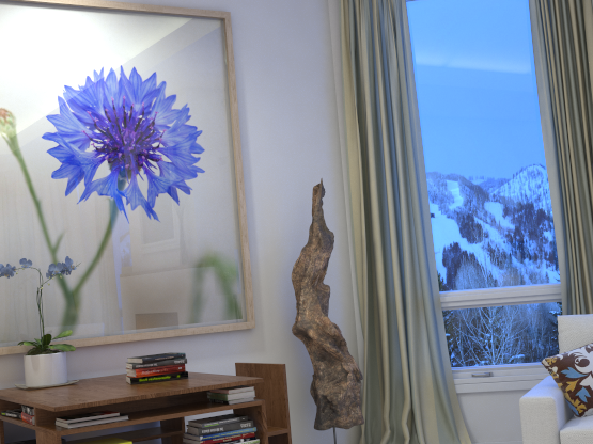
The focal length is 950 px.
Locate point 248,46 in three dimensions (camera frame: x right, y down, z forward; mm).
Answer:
(-226, -824, 4450)

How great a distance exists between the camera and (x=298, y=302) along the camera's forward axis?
167 inches

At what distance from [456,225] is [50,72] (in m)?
2.03

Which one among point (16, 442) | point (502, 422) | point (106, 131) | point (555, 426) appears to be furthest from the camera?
point (502, 422)

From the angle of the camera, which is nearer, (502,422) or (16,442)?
(16,442)

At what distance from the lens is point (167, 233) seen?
413 centimetres

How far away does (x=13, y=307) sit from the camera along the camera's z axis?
374 cm

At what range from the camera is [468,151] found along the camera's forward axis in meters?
4.62

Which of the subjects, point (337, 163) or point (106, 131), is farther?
point (337, 163)

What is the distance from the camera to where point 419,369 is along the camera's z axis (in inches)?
176

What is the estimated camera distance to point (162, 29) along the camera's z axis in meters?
4.21

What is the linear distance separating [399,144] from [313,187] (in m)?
0.49

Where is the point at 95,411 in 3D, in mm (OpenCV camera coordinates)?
(-676, 638, 3168)

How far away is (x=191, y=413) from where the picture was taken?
123 inches

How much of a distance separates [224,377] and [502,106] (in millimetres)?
2053

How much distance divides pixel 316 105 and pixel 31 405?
215 cm

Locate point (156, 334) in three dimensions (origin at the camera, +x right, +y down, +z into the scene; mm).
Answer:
(-598, 482, 4029)

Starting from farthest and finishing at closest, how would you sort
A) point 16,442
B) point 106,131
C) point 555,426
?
1. point 106,131
2. point 16,442
3. point 555,426

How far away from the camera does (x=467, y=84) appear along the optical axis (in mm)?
4636

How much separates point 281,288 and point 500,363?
1099mm

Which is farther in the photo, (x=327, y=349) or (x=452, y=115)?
(x=452, y=115)

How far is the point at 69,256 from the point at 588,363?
2083mm

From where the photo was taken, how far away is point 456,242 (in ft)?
15.1
